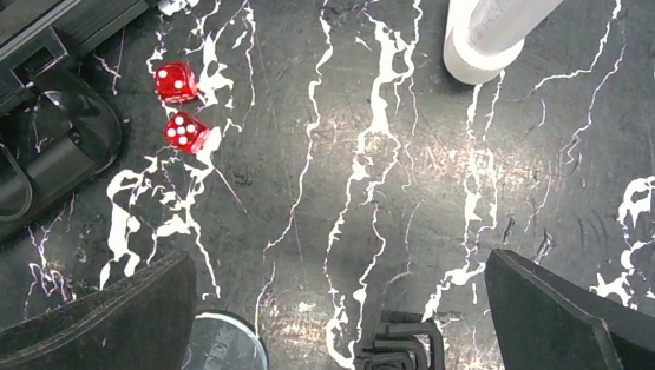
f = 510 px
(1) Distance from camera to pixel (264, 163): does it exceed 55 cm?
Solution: No
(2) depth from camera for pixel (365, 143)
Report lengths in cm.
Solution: 28.8 cm
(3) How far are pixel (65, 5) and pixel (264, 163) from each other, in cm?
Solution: 12.3 cm
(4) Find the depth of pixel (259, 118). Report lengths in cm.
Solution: 29.3 cm
